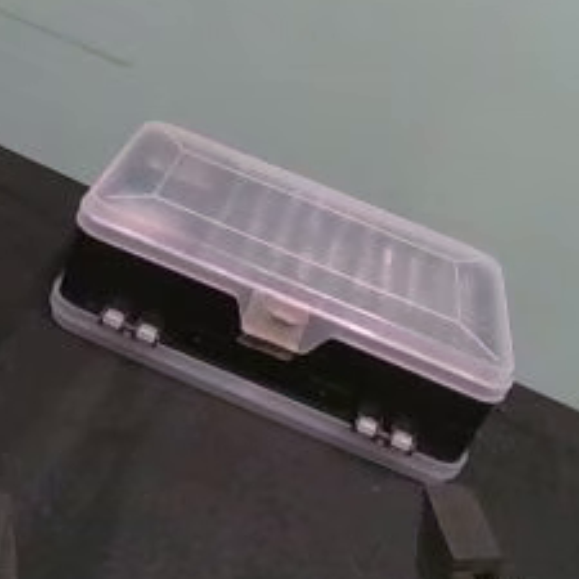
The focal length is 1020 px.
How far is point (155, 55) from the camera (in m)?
0.71
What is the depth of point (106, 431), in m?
0.32
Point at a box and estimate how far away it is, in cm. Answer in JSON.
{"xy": [222, 268], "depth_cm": 33.4}
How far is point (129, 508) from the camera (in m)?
0.30
